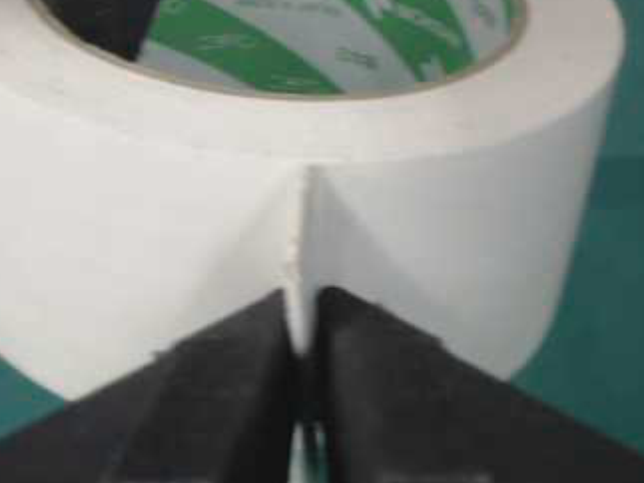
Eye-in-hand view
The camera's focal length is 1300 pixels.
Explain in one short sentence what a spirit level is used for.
It shows whether a surface is perfectly horizontal or vertical.

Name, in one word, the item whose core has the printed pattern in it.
Tape

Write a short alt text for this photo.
Gripper close to a white tape roll

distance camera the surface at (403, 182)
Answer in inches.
6.8 inches

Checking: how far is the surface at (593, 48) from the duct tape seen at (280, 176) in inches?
2.0 inches

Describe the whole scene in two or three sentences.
A large white roll of tape fills most of the view, with green and white printing on the inside of its core. It rests against a dark teal background. Blurry black gripper fingers reach in from the bottom, with a thin pale strip between them in front of the roll.

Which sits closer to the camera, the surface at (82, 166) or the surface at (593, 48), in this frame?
the surface at (82, 166)

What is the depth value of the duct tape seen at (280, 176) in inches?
6.7 inches

